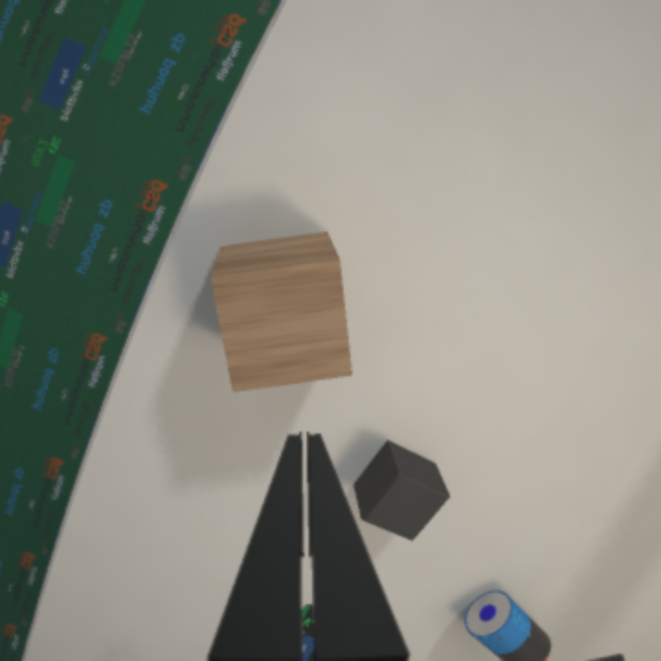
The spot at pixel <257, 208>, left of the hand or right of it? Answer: left
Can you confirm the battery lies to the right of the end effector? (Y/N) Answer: Y
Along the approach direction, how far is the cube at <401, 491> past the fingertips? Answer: about 75 mm
